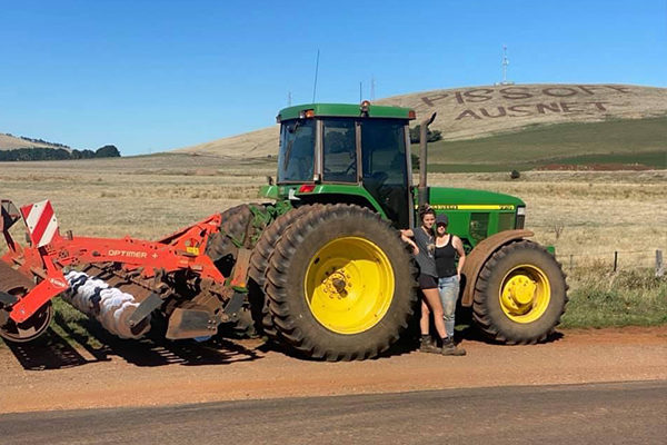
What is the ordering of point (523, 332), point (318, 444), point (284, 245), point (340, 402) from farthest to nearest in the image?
point (523, 332) > point (284, 245) > point (340, 402) > point (318, 444)

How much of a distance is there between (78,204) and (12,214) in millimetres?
27275

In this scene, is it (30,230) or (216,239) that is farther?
(216,239)

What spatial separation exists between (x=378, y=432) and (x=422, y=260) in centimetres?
287

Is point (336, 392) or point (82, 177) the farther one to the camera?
point (82, 177)

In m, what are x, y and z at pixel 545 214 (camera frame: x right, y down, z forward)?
(8.87, -0.35, 29.30)

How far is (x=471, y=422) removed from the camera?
497 centimetres

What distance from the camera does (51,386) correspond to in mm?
5770

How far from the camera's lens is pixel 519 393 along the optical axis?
576cm

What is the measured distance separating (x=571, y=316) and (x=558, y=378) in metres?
3.09

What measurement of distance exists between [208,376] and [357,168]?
2.70 m

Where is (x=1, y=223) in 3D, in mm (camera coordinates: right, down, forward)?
(-3363, 6, 7086)

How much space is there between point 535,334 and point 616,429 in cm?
300

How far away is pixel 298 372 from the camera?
251 inches

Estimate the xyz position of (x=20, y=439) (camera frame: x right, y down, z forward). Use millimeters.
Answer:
(-2004, 1391, 4477)

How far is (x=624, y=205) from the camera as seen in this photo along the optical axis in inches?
1318

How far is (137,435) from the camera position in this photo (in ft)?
15.0

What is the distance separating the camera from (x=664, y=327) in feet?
29.1

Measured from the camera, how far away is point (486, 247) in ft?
25.9

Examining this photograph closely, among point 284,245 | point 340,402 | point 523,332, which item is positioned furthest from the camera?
point 523,332

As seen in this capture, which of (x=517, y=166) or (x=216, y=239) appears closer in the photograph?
(x=216, y=239)

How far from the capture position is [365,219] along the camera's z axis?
6.90 meters

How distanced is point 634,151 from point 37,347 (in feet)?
212
